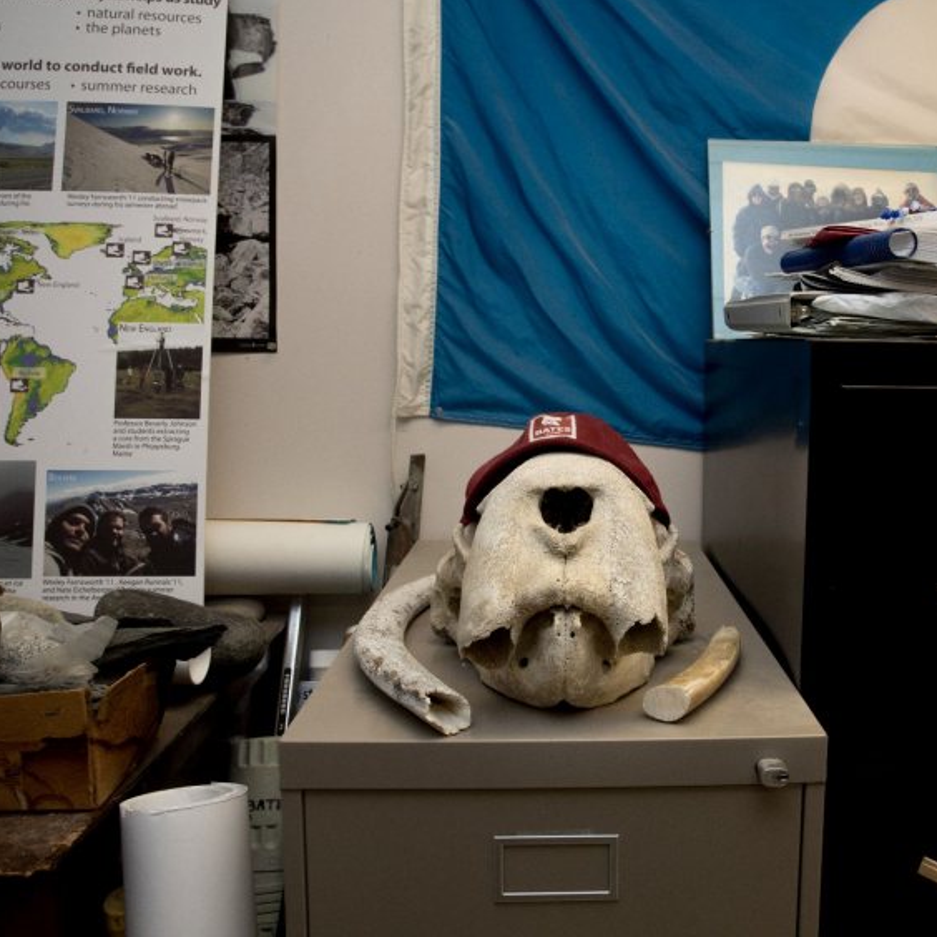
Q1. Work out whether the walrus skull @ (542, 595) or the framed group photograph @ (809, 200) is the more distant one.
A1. The framed group photograph is further.

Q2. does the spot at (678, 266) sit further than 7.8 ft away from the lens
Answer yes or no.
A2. no

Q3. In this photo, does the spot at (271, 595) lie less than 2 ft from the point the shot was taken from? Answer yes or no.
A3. no

